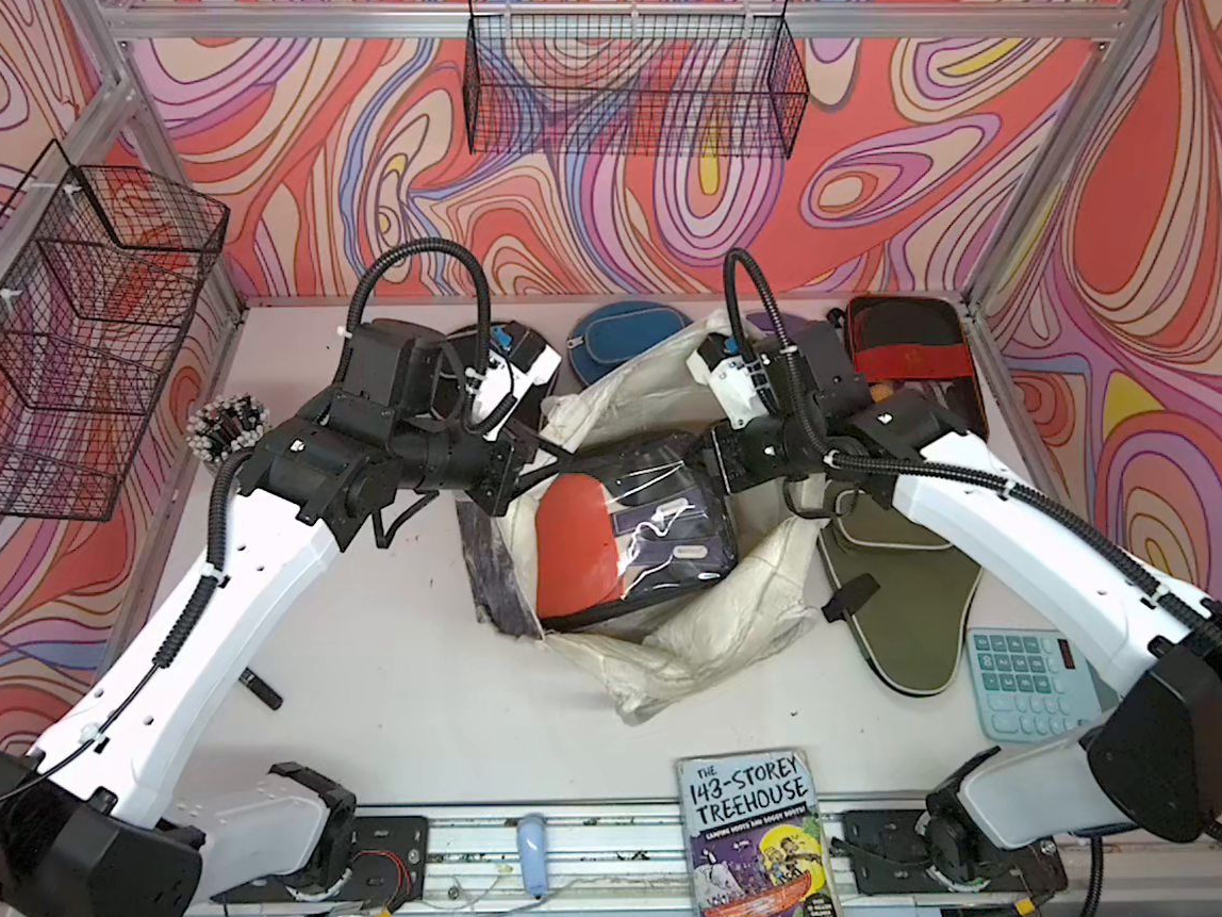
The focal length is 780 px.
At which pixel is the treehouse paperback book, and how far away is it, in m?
(757, 820), 0.746 m
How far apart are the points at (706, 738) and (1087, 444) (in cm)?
63.7
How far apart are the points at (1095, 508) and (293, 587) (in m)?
1.01
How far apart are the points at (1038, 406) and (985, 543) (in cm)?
71.8
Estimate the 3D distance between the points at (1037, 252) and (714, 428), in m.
0.72
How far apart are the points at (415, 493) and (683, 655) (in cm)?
33.2
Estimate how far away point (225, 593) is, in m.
0.45
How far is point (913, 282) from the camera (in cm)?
126.2
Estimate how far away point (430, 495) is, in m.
0.64
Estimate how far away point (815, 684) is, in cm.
85.7
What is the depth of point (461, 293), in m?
1.25
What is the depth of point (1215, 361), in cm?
80.5
